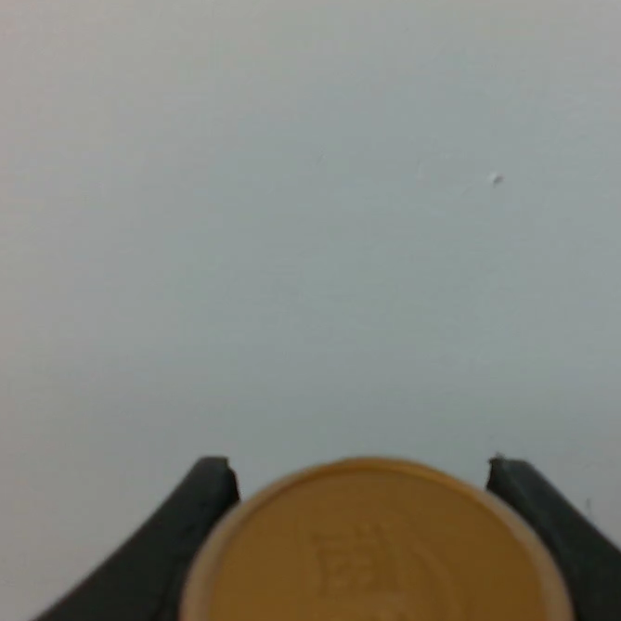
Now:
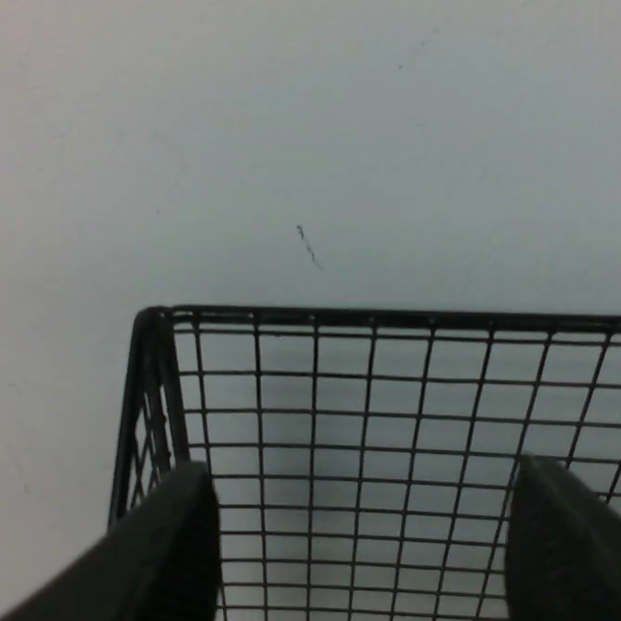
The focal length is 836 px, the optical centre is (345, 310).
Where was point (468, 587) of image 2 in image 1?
out of view
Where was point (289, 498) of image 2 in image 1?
out of view
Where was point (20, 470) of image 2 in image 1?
out of view
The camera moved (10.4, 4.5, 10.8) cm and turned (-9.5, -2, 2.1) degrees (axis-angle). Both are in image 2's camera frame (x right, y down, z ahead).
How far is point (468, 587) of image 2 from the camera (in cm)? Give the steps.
Match in image 1: out of view, so can't triangulate
Depth by eye: about 31.1 cm
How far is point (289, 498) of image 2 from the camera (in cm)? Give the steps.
Match in image 1: out of view, so can't triangulate
Depth by eye: about 28.5 cm
